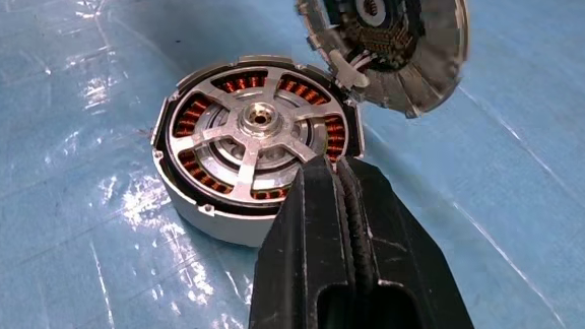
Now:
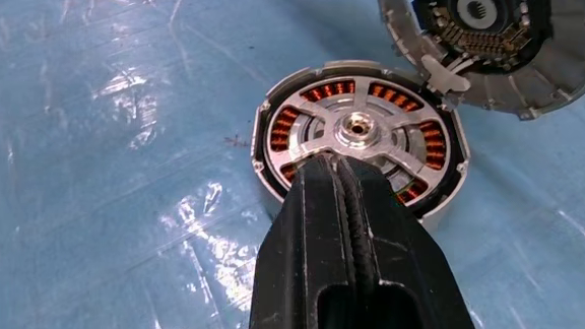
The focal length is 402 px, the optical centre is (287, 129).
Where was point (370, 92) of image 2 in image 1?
[281, 86]
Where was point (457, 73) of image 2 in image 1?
[358, 69]
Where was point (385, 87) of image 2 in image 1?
[297, 81]
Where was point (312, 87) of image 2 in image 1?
[224, 77]
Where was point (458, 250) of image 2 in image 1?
hidden
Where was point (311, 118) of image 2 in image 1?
[220, 108]
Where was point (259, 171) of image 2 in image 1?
[158, 159]
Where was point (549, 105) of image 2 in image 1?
[427, 103]
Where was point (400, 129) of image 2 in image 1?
[304, 122]
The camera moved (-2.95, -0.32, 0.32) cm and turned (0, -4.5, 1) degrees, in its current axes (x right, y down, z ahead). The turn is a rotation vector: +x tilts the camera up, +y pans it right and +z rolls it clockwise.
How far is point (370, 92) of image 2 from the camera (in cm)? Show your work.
Same point in image 1: (281, 86)
Lens distortion: small
Without the rotation = (281, 86) rotated by (0, 4.5, -1) degrees = (312, 86)
Parallax in x = 312 - 370 = -58 px
Pixels from centre = 312 - 287 = 25 px
Depth = (focal length * move right - pixels from centre * move ahead) / parallax = (402 * (-2.95) - 25 * 0.32) / (-58) = (-1185.9 - 8) / (-58) = -1193.9 / (-58) = 20.6 cm
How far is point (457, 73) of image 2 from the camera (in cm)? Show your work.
Same point in image 1: (358, 69)
Lens distortion: small
Without the rotation = (358, 69) rotated by (0, 4.5, -1) degrees = (390, 66)
Parallax in x = 390 - 457 = -67 px
Pixels from centre = 390 - 287 = 103 px
Depth = (focal length * move right - pixels from centre * move ahead) / parallax = (402 * (-2.95) - 103 * 0.32) / (-67) = (-1185.9 - 32.96) / (-67) = -1218.86 / (-67) = 18.2 cm
